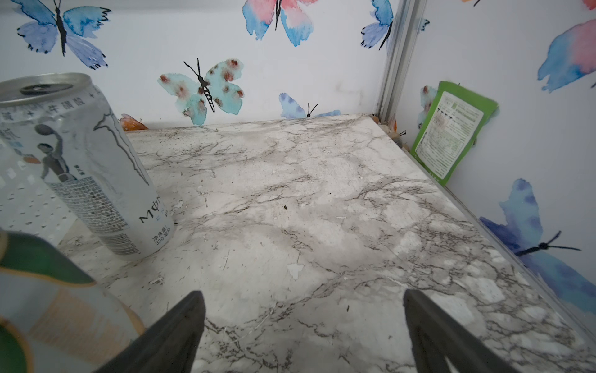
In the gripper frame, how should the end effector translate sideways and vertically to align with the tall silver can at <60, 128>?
left 145 mm, up 60 mm
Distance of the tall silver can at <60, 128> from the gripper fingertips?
~169 mm
